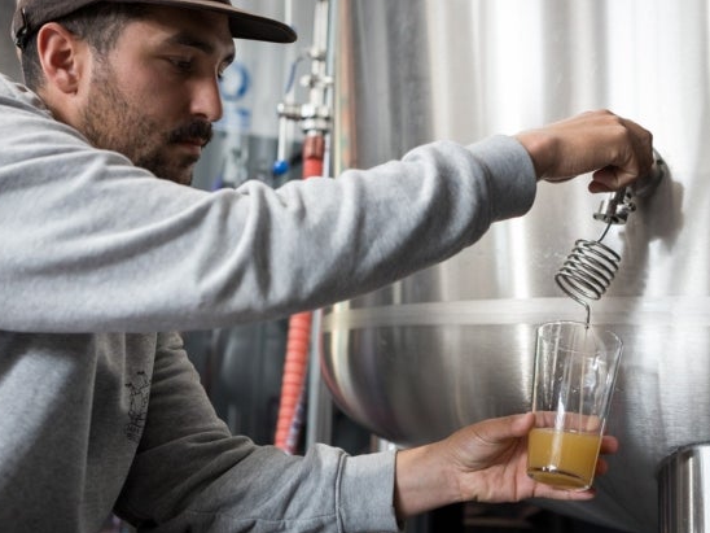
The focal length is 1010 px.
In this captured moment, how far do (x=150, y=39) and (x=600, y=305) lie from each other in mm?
423

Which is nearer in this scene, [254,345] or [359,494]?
[359,494]

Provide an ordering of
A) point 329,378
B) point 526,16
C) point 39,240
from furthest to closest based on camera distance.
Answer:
point 329,378
point 526,16
point 39,240

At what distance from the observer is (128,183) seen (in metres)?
0.62

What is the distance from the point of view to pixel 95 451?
838 millimetres

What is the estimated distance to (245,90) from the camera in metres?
2.18

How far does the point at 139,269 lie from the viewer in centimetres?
61

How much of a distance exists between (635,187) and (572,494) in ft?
0.80

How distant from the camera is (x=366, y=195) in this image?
24.9 inches

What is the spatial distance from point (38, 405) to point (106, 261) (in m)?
0.14

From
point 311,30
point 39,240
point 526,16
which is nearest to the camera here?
point 39,240

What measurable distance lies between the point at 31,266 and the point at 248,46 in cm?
166

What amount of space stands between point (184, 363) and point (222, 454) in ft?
0.41

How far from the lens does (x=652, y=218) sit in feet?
2.42

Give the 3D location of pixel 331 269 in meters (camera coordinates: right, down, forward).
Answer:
(-0.01, 0.00, 0.62)

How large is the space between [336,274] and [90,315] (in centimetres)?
15

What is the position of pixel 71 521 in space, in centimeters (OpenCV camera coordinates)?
(-22, 19, 77)

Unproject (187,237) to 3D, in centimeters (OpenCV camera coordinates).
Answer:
(-10, -2, 61)

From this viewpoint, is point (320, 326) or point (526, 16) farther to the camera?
point (320, 326)

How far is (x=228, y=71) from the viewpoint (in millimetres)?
2172

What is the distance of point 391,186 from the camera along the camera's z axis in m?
0.63

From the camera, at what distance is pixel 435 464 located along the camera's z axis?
84cm

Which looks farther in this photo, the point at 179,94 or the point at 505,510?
the point at 505,510
